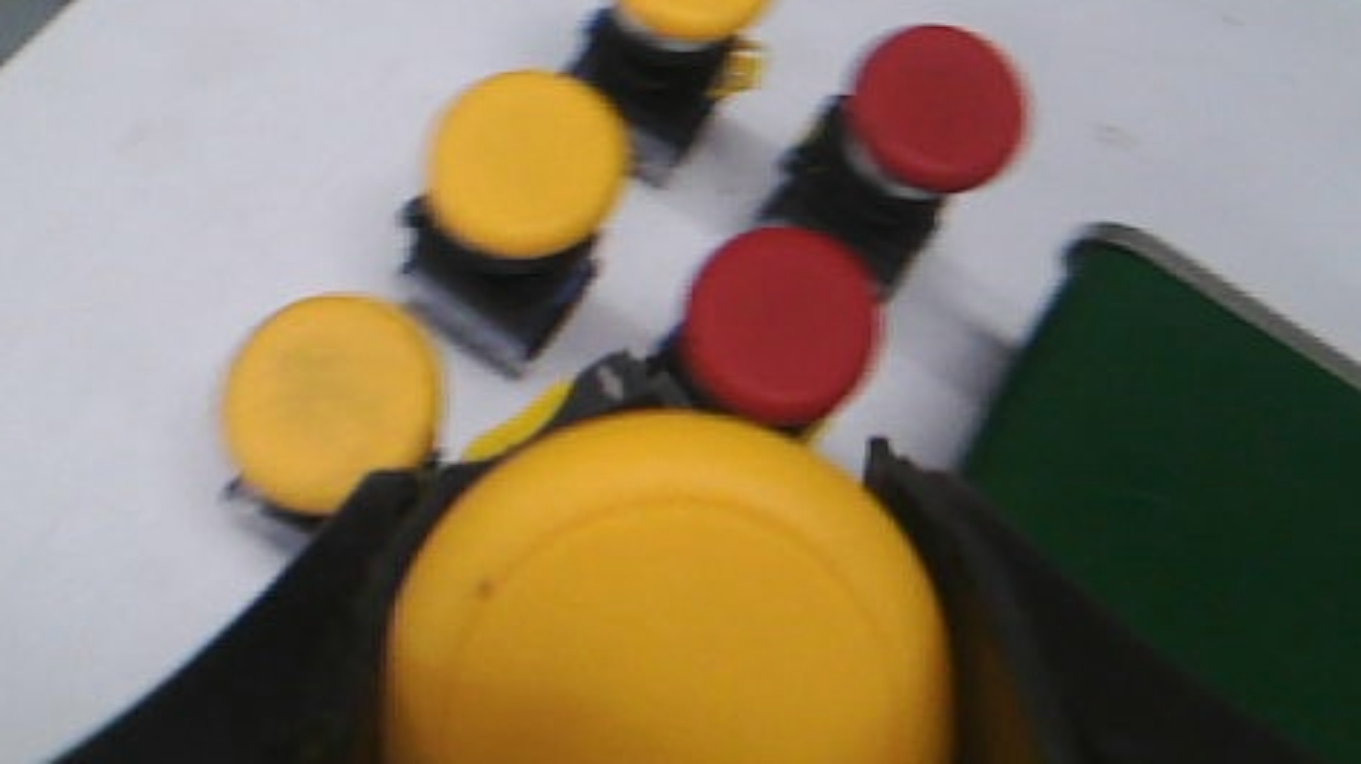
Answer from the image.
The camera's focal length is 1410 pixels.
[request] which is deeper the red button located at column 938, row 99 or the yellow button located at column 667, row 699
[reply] The red button.
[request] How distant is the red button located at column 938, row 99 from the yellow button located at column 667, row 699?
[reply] 20.8 centimetres.
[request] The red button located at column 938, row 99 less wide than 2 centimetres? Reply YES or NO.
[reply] NO.
